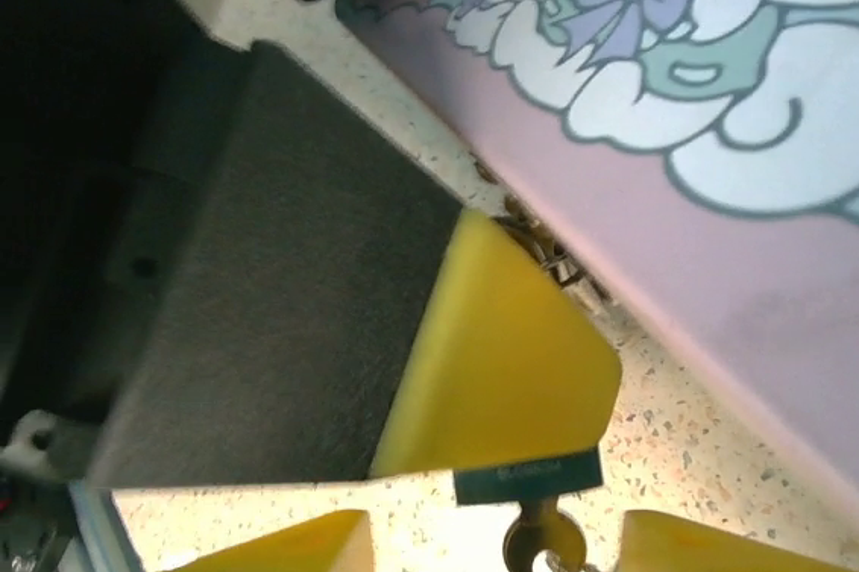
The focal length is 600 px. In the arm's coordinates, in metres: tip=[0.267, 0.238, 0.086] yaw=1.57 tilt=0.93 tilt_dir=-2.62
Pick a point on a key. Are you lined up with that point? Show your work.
Key: pixel (534, 543)
Spot straight below the gripper: (523, 536)
Gap right in the picture ≈ 0.001 m
Gap up in the picture ≈ -0.001 m
Picture right, in the arm's axes = (cos(yaw), sin(yaw)) = (cos(1.57), sin(1.57)) = (0.001, 1.000)
Picture up, in the arm's axes = (-sin(yaw), cos(yaw)) = (-1.000, 0.001)
Move = gap right × picture right + gap up × picture up = 0.001 × (0.001, 1.000) + (-0.001) × (-1.000, 0.001) = (0.001, 0.001) m
New position = tip + move = (0.267, 0.238) + (0.001, 0.001) = (0.268, 0.239) m
Length of the move = √(0.001² + 0.001²) = 0.001 m
Lined up (within 0.02 m)? 0.001 < 0.02, so yes
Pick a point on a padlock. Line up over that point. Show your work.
Padlock: pixel (528, 478)
Spot straight below the gripper: (523, 536)
Gap right in the picture ≈ 0.007 m
Gap up in the picture ≈ 0.009 m
Picture right, in the arm's axes = (cos(yaw), sin(yaw)) = (cos(1.57), sin(1.57)) = (0.001, 1.000)
Picture up, in the arm's axes = (-sin(yaw), cos(yaw)) = (-1.000, 0.001)
Move = gap right × picture right + gap up × picture up = 0.007 × (0.001, 1.000) + 0.009 × (-1.000, 0.001) = (-0.009, 0.007) m
New position = tip + move = (0.267, 0.238) + (-0.009, 0.007) = (0.258, 0.245) m
Length of the move = √((-0.009)² + 0.007²) = 0.011 m
Lined up to begin with (within 0.02 m)? 0.011 < 0.02, so yes
